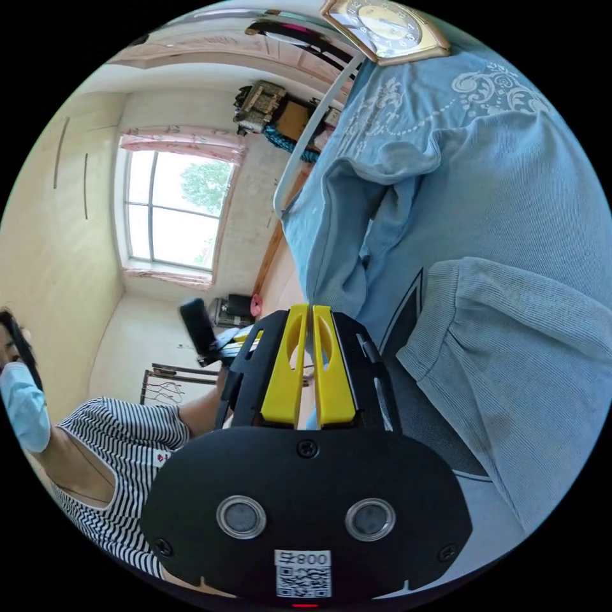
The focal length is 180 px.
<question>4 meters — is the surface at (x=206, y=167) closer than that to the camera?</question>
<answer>Yes</answer>
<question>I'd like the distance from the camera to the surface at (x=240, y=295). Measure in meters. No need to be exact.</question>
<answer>The surface at (x=240, y=295) has a depth from the camera of 4.38 meters.</answer>
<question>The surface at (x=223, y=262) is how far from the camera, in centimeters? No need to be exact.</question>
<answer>The distance between the lens and the surface at (x=223, y=262) is 366 centimeters.</answer>
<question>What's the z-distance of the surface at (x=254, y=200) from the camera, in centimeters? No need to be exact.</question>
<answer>The range from the camera to the surface at (x=254, y=200) is 278 centimeters.</answer>
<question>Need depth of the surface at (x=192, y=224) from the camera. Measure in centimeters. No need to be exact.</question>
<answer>Looking through the camera, the surface at (x=192, y=224) is about 305 centimeters away.</answer>
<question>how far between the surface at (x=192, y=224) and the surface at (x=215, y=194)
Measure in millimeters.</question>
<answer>The segment joining the surface at (x=192, y=224) and the surface at (x=215, y=194) has a length of 873 millimeters.</answer>
